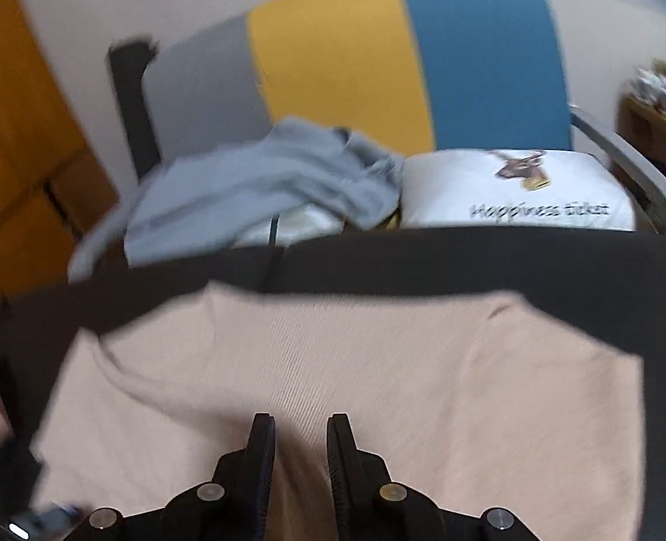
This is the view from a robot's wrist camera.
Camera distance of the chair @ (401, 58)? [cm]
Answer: 69.8 cm
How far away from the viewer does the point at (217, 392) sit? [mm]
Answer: 238 mm
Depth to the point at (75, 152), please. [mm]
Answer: 1107 mm
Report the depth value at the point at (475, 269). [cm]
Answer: 31.8 cm
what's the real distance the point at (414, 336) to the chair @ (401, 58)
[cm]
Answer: 71.3 cm
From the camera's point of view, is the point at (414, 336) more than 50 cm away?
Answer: no
